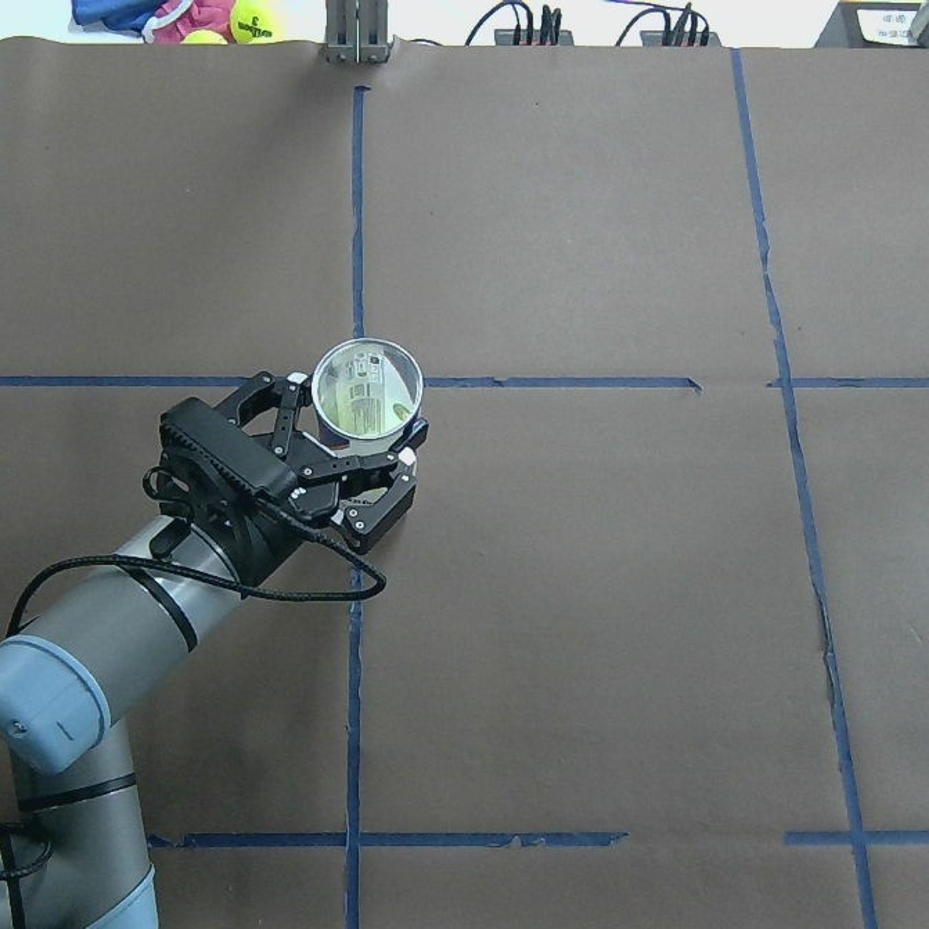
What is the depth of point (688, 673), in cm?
80.2
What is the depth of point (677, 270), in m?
0.942
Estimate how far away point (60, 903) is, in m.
0.588
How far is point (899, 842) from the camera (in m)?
0.760
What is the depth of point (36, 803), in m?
0.606
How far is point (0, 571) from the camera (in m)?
0.829
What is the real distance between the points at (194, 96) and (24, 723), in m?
0.740
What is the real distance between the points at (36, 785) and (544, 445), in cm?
51.1
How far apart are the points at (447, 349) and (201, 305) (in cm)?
24.0
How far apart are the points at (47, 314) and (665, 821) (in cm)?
70.9
